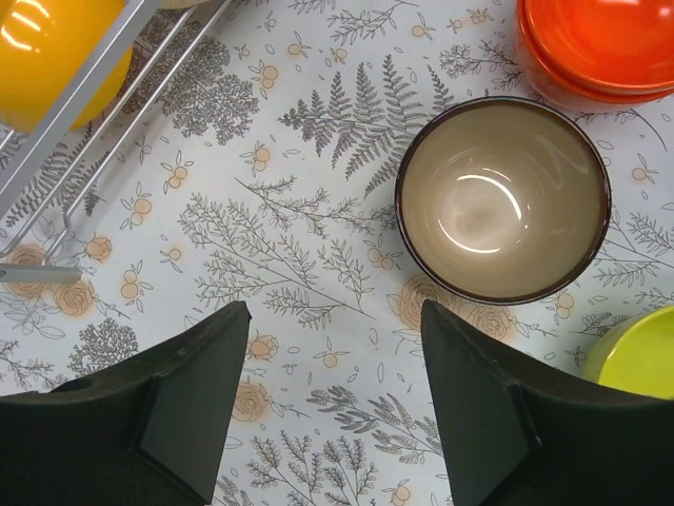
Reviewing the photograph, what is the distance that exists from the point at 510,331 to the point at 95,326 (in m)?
0.29

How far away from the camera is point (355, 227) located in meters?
0.28

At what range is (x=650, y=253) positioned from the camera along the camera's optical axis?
0.873ft

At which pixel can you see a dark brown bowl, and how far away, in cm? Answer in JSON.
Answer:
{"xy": [503, 198], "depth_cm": 27.1}

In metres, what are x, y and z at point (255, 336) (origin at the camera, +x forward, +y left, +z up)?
(0.284, 0.056, -0.054)

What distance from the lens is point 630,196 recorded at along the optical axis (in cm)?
26.9

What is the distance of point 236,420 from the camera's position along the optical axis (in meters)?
0.28

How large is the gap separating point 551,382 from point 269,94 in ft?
0.89

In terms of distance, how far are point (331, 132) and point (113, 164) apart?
0.16m

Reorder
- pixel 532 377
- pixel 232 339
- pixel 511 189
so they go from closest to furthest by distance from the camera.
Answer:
pixel 532 377 < pixel 232 339 < pixel 511 189

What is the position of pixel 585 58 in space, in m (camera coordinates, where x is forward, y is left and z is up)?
(0.225, -0.136, 0.110)

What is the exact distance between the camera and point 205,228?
29.1 cm

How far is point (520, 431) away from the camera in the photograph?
0.07 m

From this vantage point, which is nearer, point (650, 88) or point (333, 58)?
point (650, 88)

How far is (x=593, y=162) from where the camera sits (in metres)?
0.21

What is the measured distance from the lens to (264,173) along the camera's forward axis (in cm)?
29.0

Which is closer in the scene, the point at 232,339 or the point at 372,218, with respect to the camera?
the point at 232,339

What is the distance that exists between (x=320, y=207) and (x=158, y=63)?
0.16 m
